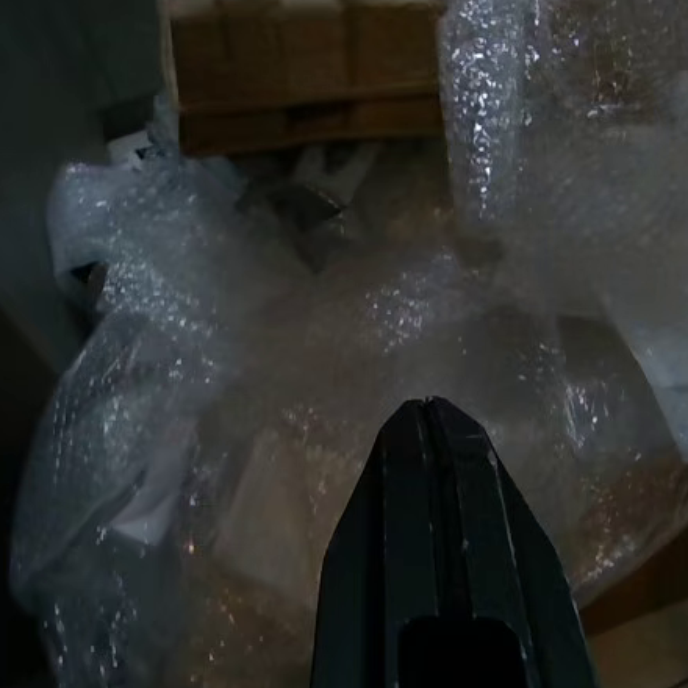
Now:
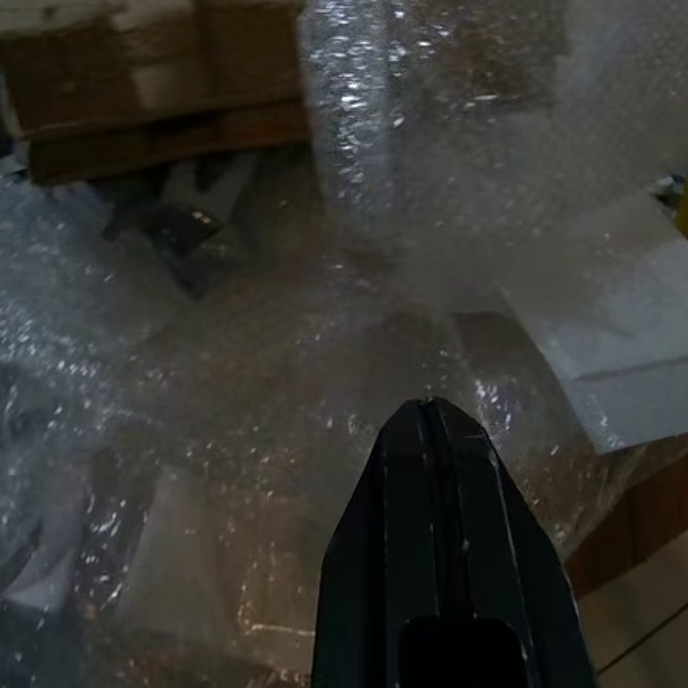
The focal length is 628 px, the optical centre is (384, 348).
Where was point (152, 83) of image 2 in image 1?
[298, 71]
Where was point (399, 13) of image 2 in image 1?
[536, 20]
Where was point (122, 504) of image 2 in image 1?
[224, 455]
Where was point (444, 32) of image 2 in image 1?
[576, 41]
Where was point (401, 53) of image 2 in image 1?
[535, 58]
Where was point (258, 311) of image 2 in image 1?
[367, 292]
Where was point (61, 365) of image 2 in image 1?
[183, 322]
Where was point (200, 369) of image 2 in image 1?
[308, 340]
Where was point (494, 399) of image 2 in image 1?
[583, 400]
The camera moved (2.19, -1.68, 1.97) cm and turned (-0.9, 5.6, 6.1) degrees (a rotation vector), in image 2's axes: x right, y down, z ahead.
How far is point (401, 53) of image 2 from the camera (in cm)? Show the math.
In image 1: (535, 58)
Lens distortion: small
Without the rotation = (535, 58) rotated by (0.9, -5.6, -6.1) degrees = (441, 40)
Disparity in x = 441 - 401 = 40 px
Pixels from centre = 441 - 384 = 57 px
Depth = (focal length * move right - pixels from centre * move ahead) / disparity = (628 * 2.19 - 57 * 1.97) / 40 = (1375.32 - 112.29) / 40 = 1263.03 / 40 = 31.6 cm
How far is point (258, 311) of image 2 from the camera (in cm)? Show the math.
In image 1: (367, 292)
Lens distortion: small
Without the rotation = (367, 292) rotated by (0.9, -5.6, -6.1) degrees = (299, 287)
Disparity in x = 299 - 258 = 41 px
Pixels from centre = 299 - 384 = -85 px
Depth = (focal length * move right - pixels from centre * move ahead) / disparity = (628 * 2.19 - (-85) * 1.97) / 41 = (1375.32 - (-167.45)) / 41 = 1542.77 / 41 = 37.6 cm
